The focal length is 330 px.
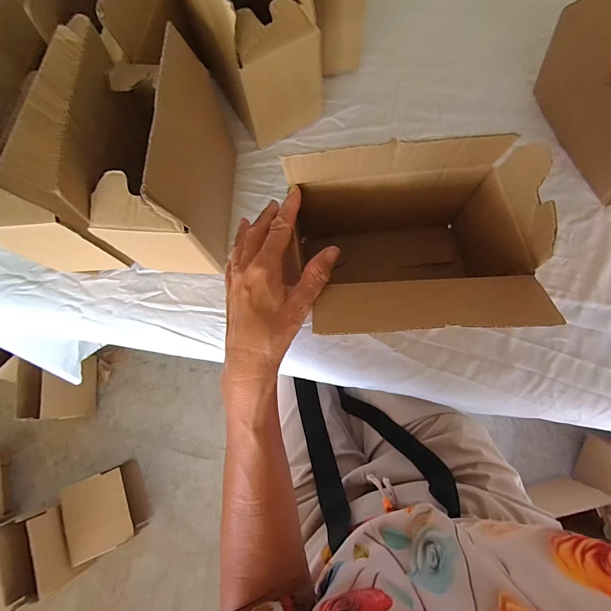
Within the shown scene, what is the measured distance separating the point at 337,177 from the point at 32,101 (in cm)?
27.3

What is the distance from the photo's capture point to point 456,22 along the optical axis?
467 mm

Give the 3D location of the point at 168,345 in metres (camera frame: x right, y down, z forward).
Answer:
(-0.195, 0.057, 0.475)

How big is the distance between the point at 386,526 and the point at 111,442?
953mm

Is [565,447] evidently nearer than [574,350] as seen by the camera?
No

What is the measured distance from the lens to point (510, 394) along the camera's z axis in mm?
352

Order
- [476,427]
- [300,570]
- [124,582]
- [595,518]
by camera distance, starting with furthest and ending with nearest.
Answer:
[124,582] > [595,518] > [476,427] > [300,570]

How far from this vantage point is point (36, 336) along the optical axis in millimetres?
732

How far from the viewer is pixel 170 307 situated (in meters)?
0.40

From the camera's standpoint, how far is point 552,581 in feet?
0.63

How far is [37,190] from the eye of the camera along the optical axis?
0.941 ft

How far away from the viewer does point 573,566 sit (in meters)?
0.20

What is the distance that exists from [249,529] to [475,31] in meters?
0.65

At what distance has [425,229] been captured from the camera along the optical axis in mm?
365

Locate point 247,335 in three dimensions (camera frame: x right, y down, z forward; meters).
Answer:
(-0.042, 0.022, 0.245)

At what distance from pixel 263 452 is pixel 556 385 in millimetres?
308

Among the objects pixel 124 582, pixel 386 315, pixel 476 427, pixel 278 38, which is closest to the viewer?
pixel 386 315

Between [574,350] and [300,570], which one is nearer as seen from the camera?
[300,570]

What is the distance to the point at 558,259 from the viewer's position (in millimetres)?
373

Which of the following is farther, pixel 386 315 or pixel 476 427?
pixel 476 427

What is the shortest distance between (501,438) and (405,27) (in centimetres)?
98.4

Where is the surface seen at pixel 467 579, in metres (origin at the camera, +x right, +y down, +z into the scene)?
(0.102, 0.172, 0.209)
